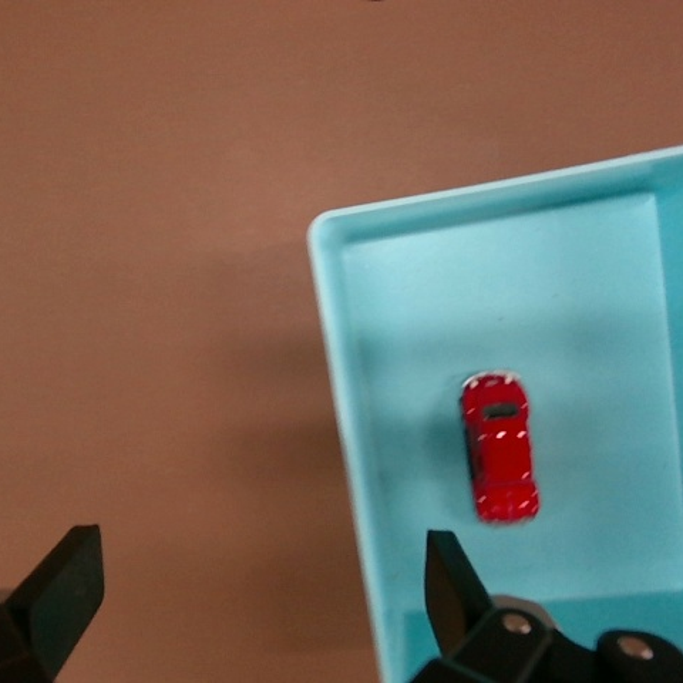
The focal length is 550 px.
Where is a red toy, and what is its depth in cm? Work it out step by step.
Position in the image: (493, 404)
Endpoints: (490, 371), (510, 522)
Apparent size = sqrt((510 - 490)^2 + (522 - 371)^2) = 152 px
Real size ≈ 10.6 cm
Depth = focal length * real size / apparent size = 550 * 10.6 / 152 = 38.4 cm
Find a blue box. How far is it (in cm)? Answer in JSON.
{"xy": [601, 281], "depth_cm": 38.7}
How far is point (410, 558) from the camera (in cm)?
43.0
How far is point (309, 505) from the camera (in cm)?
43.6
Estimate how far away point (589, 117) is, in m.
0.38
